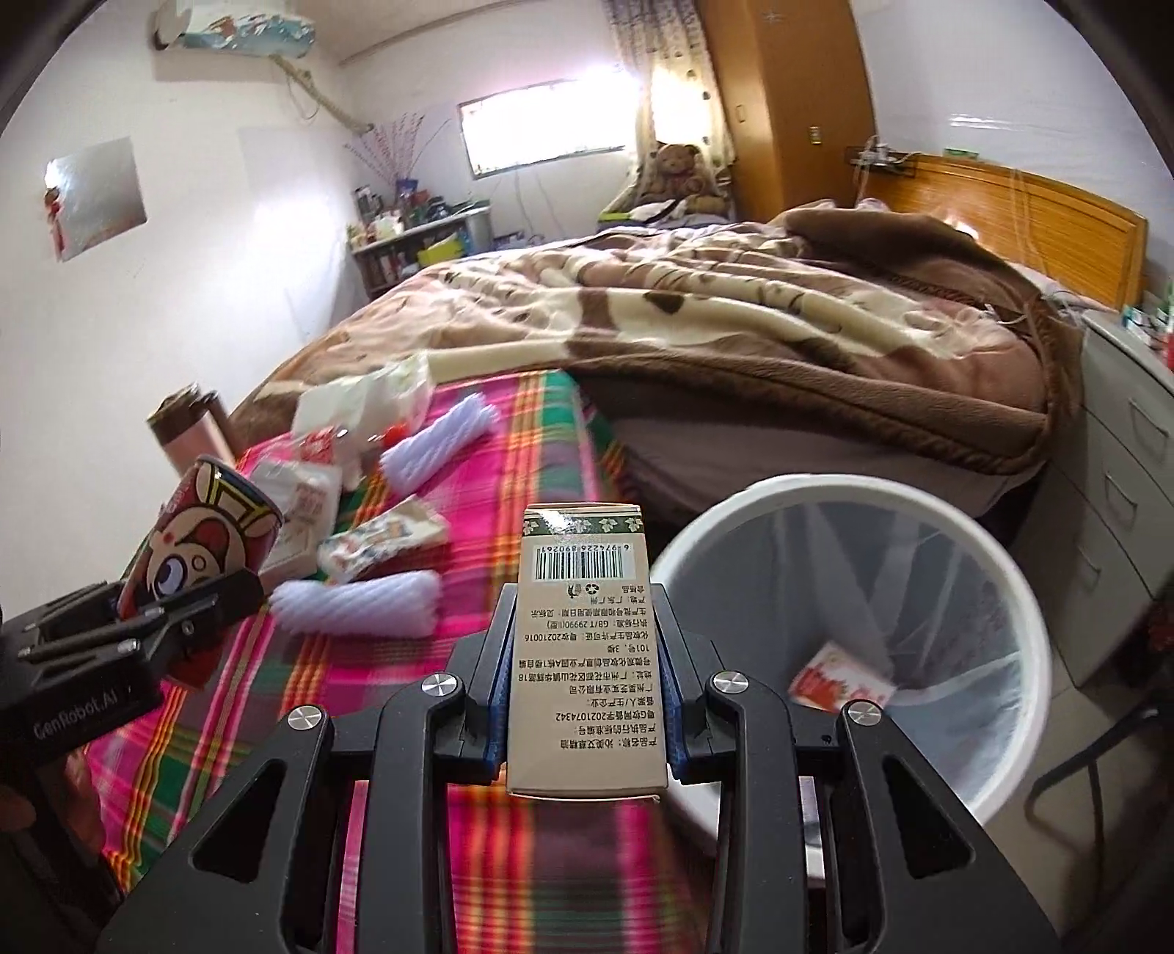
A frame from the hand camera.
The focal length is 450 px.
- If the gripper drifted off the small red-and-white packet located at (841, 679) and ended up over the crumpled printed wrapper located at (382, 542), which way did it drift, left or right?
- Left
- Tapping the white foam sleeve located at (360, 602) on its left side as the camera sees it: will that move the white foam sleeve located at (360, 602) away from the small red-and-white packet located at (841, 679)?
- No
